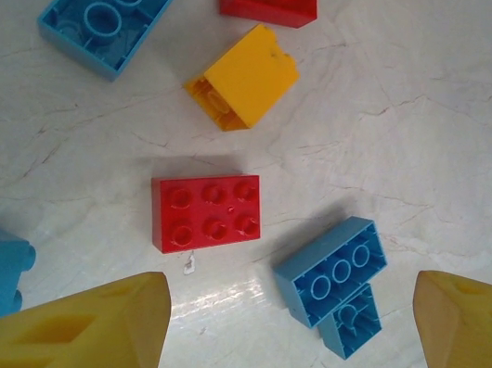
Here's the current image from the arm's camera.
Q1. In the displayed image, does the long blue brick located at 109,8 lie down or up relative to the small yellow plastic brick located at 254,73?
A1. Up

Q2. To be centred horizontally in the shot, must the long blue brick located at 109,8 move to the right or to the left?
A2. Right

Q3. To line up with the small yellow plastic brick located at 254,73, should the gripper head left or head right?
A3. Left

